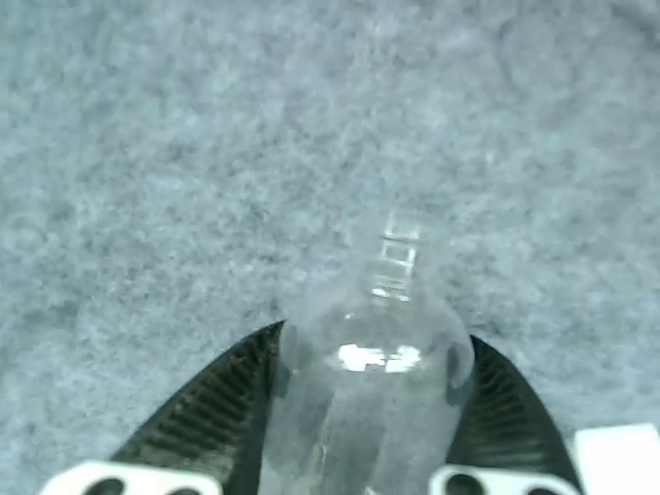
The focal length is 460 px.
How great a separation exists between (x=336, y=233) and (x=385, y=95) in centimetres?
3.2

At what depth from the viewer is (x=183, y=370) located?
12.0cm

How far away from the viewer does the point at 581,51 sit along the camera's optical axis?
9.3 cm

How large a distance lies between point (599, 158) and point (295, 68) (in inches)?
2.62

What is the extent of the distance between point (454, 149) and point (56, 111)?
9.2cm

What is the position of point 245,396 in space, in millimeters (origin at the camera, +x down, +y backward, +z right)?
(30, -95, -20)

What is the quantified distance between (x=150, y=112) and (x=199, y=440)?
72 millimetres

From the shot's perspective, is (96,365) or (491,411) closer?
(491,411)

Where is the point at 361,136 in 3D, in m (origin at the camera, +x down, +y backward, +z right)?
(-0.024, -0.102, 0.004)

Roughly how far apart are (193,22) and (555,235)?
91 millimetres

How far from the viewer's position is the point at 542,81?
0.312 feet

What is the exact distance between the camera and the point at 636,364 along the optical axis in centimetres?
10.6

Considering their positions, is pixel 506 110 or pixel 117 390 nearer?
pixel 506 110

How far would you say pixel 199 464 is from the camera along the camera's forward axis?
80 millimetres

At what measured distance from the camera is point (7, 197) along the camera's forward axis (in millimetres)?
115

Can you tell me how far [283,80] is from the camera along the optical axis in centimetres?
10.1

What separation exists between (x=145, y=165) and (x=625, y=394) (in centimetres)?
12.3

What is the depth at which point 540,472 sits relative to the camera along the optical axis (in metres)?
0.080

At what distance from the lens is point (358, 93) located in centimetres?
10.0

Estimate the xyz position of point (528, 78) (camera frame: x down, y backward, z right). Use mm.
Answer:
(-34, -95, 38)
